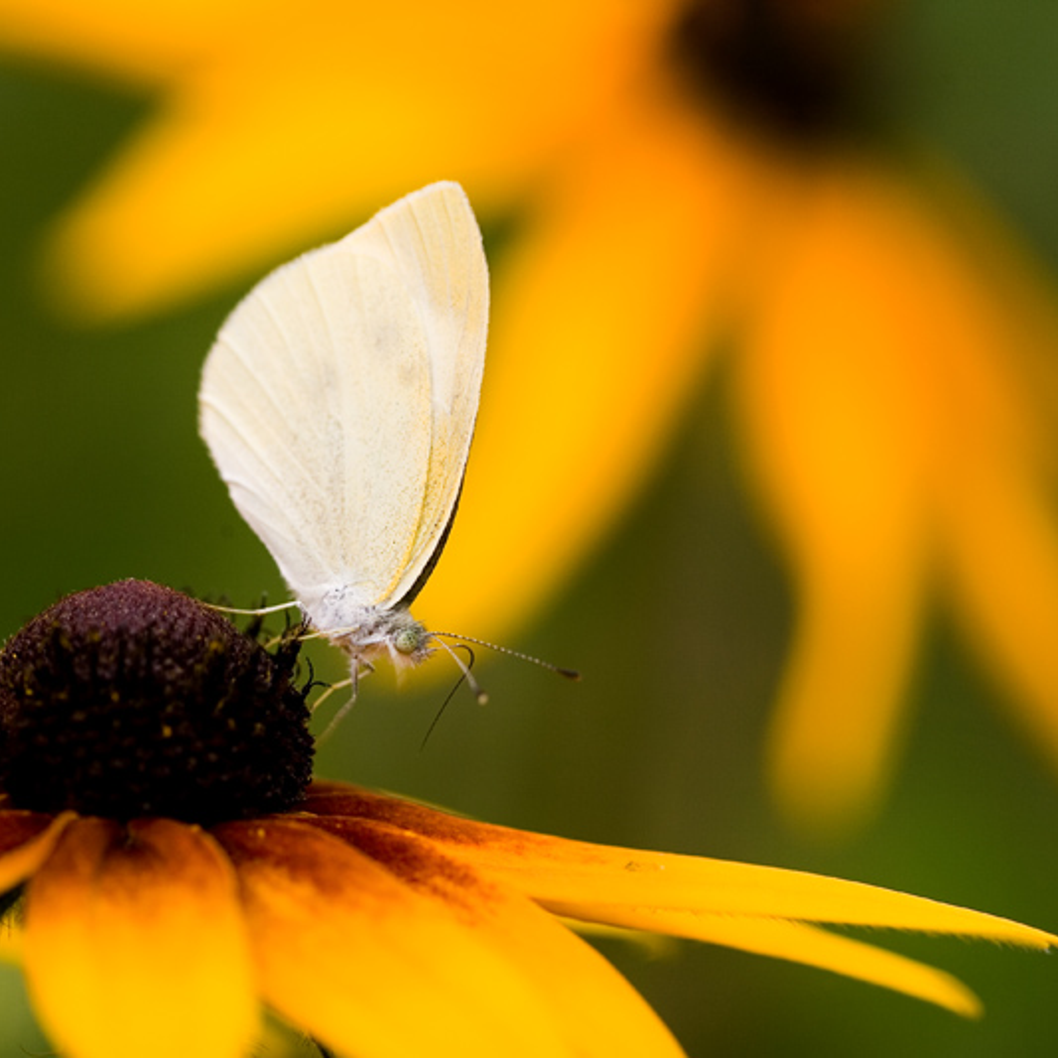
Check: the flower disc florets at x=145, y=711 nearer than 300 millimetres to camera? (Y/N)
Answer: Y
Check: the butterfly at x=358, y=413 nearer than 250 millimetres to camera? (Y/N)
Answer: Y
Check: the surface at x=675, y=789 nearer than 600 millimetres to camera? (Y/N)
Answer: Y
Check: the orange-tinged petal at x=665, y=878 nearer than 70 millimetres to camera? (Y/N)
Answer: N
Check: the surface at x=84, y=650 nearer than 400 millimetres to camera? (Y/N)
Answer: Y
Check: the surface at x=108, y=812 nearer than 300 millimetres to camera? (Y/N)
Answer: Y
